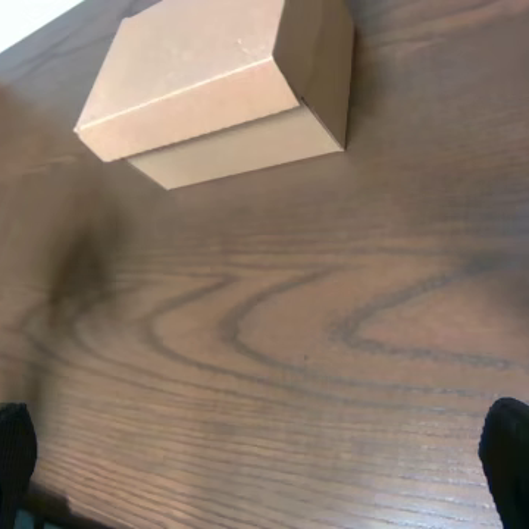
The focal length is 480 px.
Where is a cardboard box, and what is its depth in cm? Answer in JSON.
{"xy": [216, 103], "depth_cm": 32.4}
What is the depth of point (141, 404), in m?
0.40
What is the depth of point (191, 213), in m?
0.44
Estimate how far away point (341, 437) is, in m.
0.29
